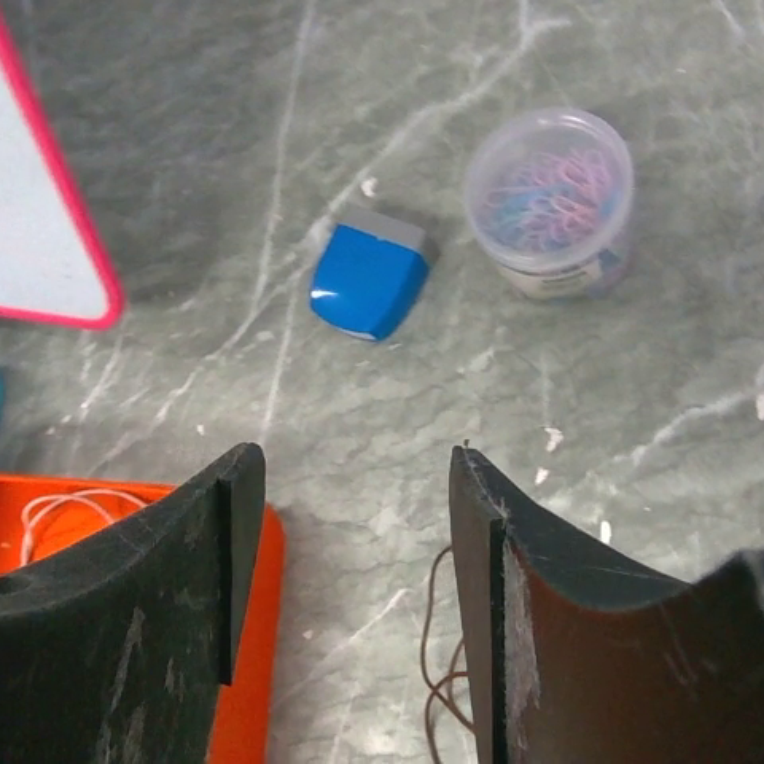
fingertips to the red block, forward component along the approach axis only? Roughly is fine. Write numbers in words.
Not in frame.

